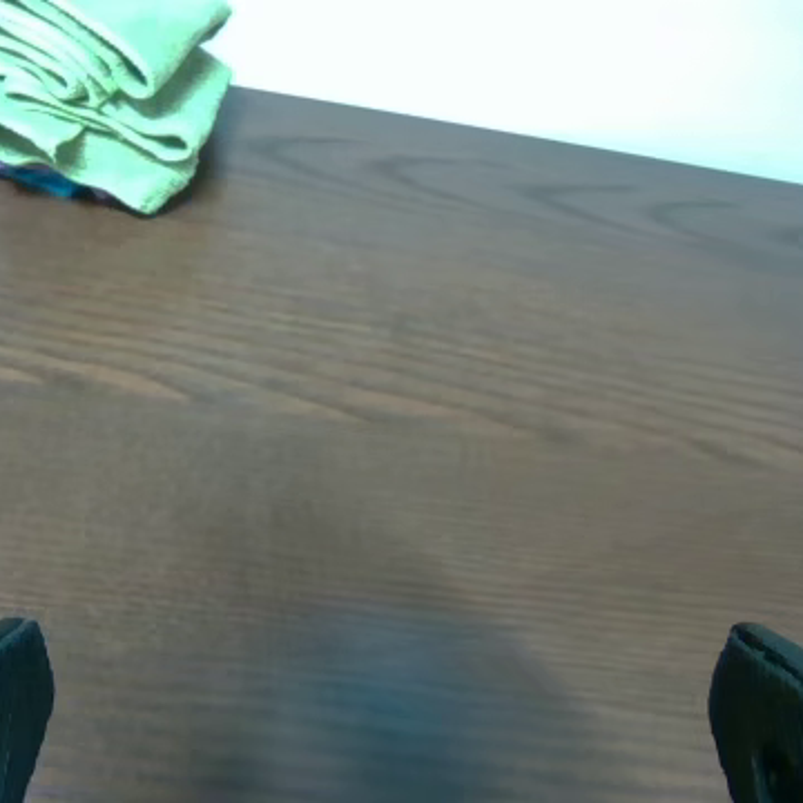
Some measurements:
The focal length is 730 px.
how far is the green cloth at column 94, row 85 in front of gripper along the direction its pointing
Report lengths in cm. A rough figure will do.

For the fingertips to be even with the green cloth at column 94, row 85, the arm must advance 32 cm.

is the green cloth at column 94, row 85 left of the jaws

Yes.

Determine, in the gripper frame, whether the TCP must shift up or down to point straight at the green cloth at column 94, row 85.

In the gripper's frame, the vertical direction toward the green cloth at column 94, row 85 is up.

